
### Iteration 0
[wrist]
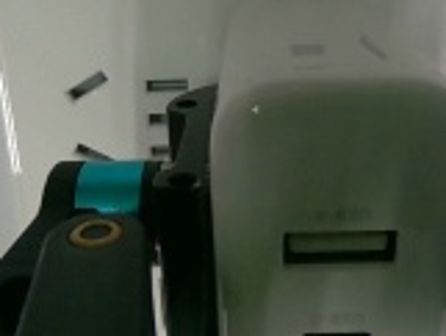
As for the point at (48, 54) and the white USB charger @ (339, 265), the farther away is the point at (48, 54).

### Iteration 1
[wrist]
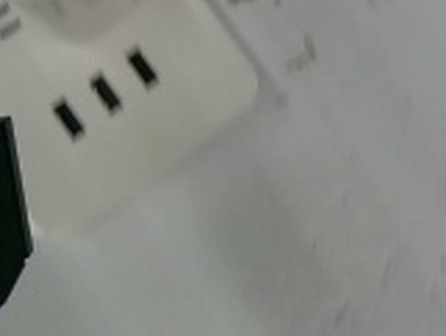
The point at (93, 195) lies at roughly 19 centimetres from the camera.
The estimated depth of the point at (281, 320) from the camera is 22 centimetres.
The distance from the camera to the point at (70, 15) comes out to 19 centimetres.
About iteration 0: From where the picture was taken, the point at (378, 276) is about 8 centimetres away.
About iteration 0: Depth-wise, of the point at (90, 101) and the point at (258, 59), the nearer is the point at (258, 59).
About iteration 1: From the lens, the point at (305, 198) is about 22 centimetres away.
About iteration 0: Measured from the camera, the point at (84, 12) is 10 centimetres away.
